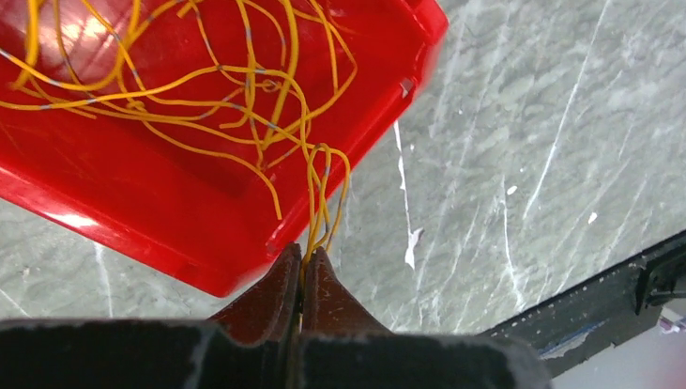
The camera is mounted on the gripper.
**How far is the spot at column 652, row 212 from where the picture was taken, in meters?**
Maybe 0.382 m.

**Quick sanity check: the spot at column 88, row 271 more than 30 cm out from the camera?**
no

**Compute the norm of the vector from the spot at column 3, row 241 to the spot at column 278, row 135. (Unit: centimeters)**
They're about 13.3 cm apart.

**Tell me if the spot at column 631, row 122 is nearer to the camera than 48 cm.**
yes

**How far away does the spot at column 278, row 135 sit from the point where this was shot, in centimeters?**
I'd say 19.4 cm.

